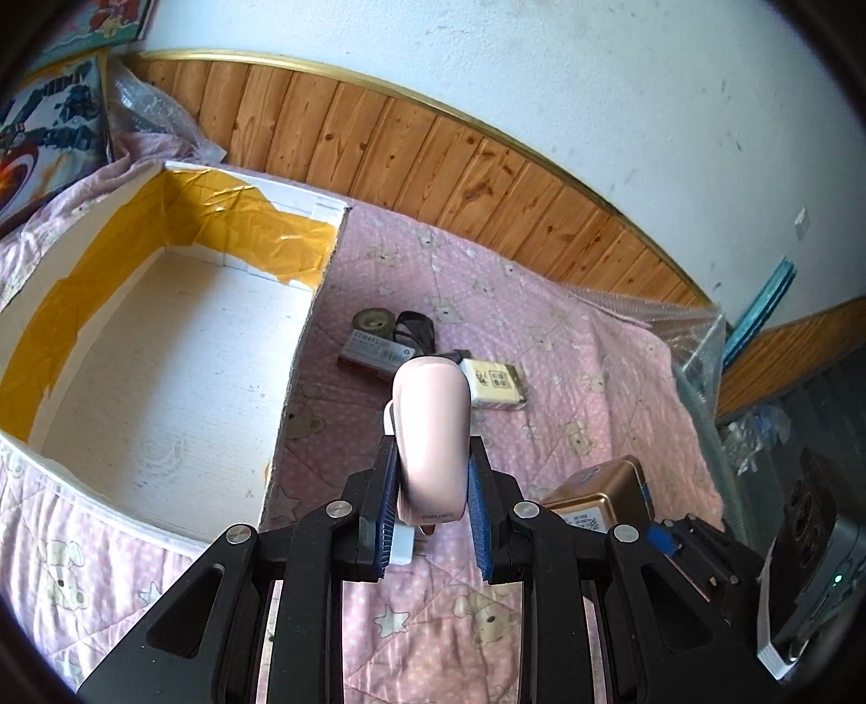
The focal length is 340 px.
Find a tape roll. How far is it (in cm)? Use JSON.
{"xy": [377, 321], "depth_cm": 36.8}
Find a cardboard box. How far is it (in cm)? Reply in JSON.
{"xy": [151, 340], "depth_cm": 23.1}
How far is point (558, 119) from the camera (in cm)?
46.8
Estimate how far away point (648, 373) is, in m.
0.710
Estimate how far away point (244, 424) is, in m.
0.238
